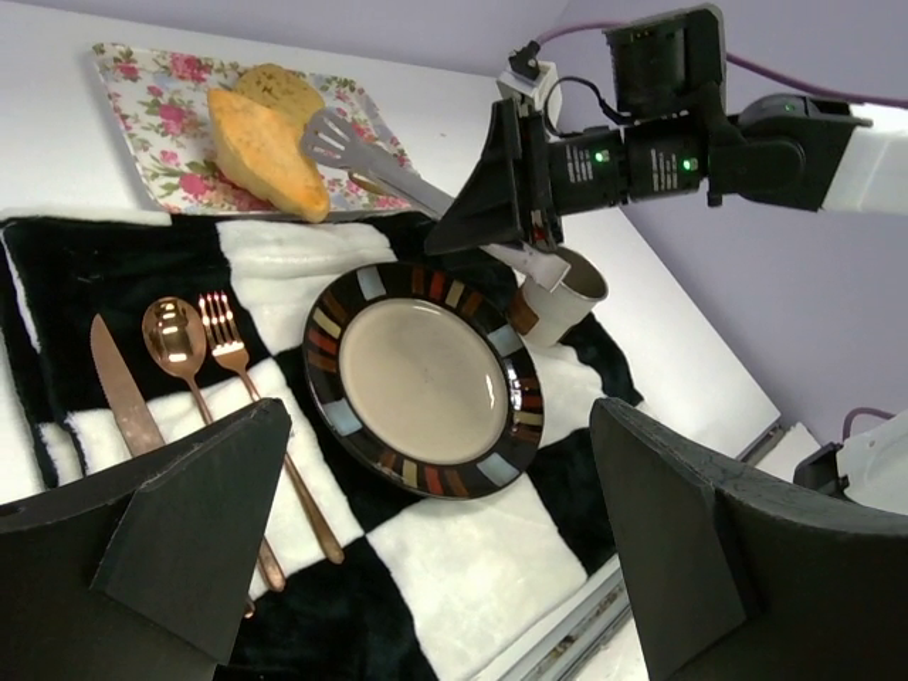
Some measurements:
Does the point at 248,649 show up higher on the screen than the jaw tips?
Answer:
No.
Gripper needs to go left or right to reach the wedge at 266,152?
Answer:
With respect to the fingers, the wedge at 266,152 is located on the left.
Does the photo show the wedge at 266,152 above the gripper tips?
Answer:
Yes.
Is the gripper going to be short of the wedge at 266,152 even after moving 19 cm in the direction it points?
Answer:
Yes.
